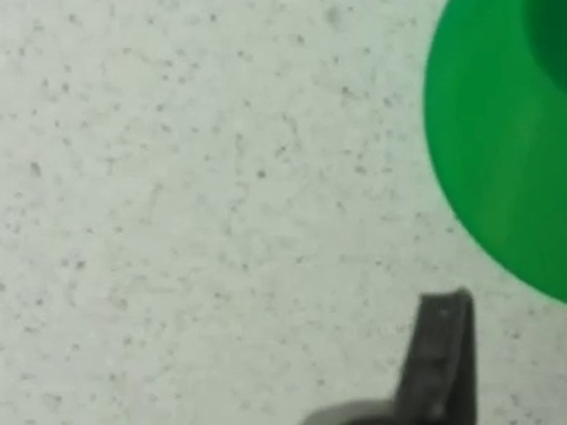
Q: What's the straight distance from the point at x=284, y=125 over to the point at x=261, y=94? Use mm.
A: 9
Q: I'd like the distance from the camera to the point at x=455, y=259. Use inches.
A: 10.7
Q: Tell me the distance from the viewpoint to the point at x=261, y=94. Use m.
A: 0.264
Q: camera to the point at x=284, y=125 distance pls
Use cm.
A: 26.6
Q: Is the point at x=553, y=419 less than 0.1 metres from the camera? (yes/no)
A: no
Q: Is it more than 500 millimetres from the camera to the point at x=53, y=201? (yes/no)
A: no
